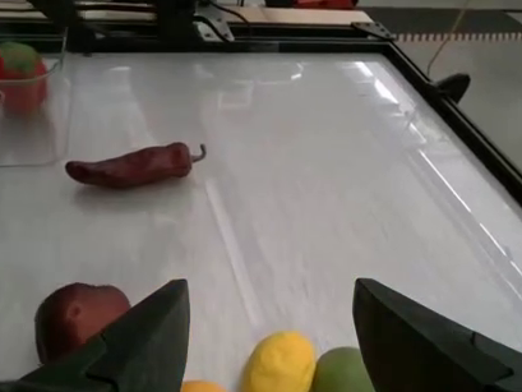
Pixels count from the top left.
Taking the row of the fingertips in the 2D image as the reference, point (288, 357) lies below it.
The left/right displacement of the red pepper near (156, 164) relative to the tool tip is 4 inches left.
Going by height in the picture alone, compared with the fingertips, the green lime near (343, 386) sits lower.
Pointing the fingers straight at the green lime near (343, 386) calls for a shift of 3 inches right and 6 inches down.
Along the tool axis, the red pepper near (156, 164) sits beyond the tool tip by 13 inches.
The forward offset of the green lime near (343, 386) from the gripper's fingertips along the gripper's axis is 6 inches.
